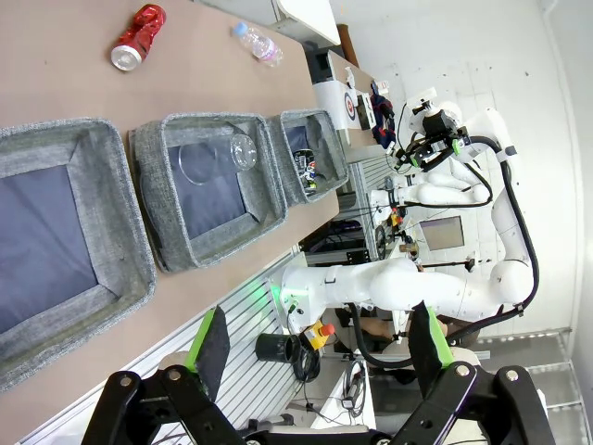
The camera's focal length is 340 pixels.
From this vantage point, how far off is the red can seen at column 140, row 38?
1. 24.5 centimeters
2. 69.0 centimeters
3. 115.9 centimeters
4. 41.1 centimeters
4
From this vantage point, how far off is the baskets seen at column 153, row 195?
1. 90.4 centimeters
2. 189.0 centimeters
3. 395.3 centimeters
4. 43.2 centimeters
4
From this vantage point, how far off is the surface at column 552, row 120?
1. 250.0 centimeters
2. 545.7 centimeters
1
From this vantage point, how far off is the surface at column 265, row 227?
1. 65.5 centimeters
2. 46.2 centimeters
1
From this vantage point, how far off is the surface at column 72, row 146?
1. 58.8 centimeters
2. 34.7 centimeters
2
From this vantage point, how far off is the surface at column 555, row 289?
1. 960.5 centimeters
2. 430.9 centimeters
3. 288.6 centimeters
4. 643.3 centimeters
3
